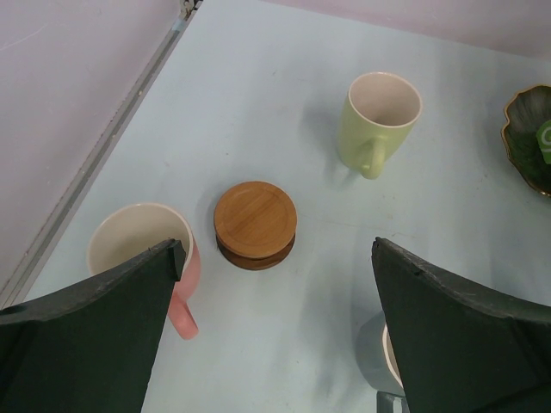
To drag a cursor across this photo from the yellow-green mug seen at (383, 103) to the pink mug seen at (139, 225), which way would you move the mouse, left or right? left
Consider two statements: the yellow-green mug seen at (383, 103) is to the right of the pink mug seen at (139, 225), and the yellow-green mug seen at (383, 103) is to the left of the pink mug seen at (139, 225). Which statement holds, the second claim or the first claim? the first claim
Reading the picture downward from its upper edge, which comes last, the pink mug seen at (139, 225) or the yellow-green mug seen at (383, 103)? the pink mug
